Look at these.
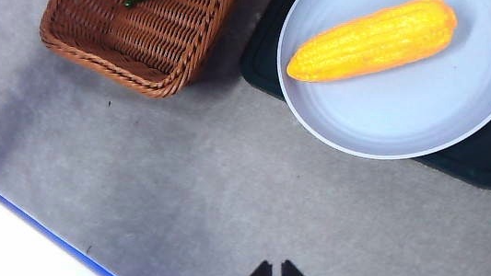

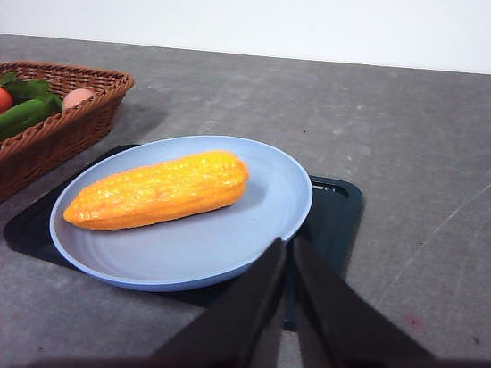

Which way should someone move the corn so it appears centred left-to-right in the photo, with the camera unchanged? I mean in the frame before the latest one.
left
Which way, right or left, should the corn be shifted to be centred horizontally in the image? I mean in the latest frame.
right
